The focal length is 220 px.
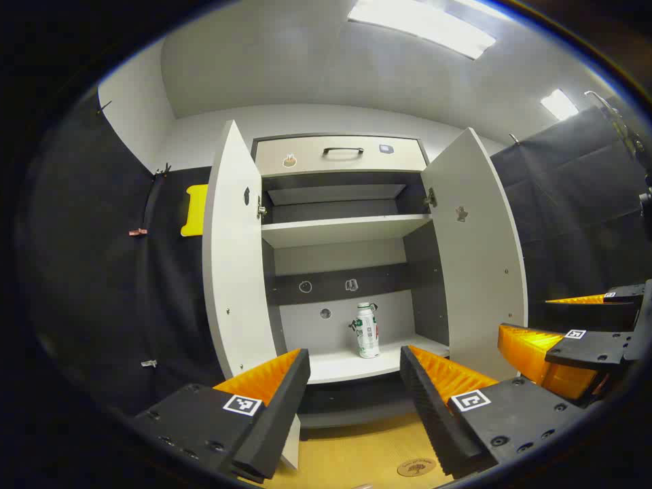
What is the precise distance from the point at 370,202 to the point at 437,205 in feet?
1.17

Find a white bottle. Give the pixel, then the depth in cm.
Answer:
(365, 331), 58.7 cm

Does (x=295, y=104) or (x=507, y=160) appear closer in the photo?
(x=507, y=160)

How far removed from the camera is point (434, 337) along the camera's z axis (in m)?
0.60

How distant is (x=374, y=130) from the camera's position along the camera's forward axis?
2.09 m

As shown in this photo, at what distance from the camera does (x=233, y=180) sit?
0.36 m

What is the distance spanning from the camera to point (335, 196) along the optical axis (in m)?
0.79

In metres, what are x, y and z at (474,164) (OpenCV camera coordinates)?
(0.309, -0.199, 0.353)

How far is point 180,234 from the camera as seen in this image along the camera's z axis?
891mm

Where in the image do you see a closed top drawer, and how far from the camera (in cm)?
[339, 155], 59.7 cm

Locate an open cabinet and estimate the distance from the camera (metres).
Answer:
(337,233), 0.676 metres

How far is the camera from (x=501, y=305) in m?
0.30

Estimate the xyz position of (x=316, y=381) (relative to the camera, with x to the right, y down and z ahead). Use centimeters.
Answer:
(-3.5, 39.5, 45.3)

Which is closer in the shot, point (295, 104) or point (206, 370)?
point (206, 370)

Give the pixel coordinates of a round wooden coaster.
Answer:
[416, 467]

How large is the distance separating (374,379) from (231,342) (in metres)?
0.70

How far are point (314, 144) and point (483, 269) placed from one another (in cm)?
60.2

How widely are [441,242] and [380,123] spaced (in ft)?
7.52

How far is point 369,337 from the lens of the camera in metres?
0.58

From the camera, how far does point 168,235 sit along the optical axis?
865 mm

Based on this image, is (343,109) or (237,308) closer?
(237,308)
